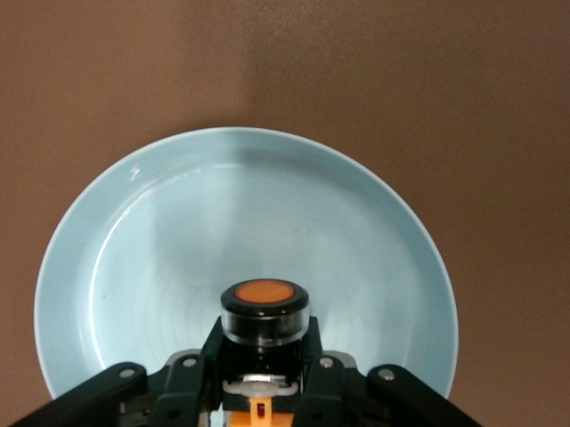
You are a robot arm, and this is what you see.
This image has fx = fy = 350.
Input: Need the closer of the blue plate at (178, 213) and the orange switch at (264, 311) to the camera. Answer in a sentence.
Output: When the blue plate at (178, 213) and the orange switch at (264, 311) are compared by distance to the camera, the closer is the orange switch.
Input: What's the range from the camera to point (197, 346)? Answer in a sentence.
Output: The picture puts point (197, 346) at a depth of 17cm.
Input: In this image, is point (355, 112) over 27cm away from the camera?
Output: No.
